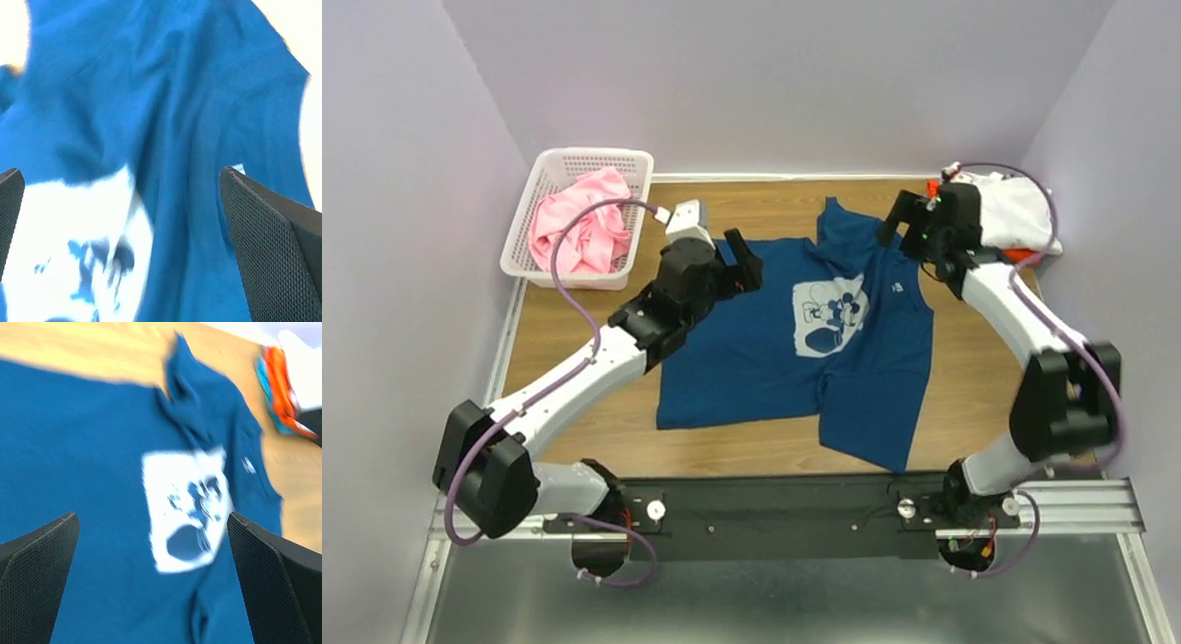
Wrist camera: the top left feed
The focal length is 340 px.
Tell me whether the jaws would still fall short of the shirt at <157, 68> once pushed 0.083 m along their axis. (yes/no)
Yes
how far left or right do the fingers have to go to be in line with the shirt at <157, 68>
0.026 m to the right
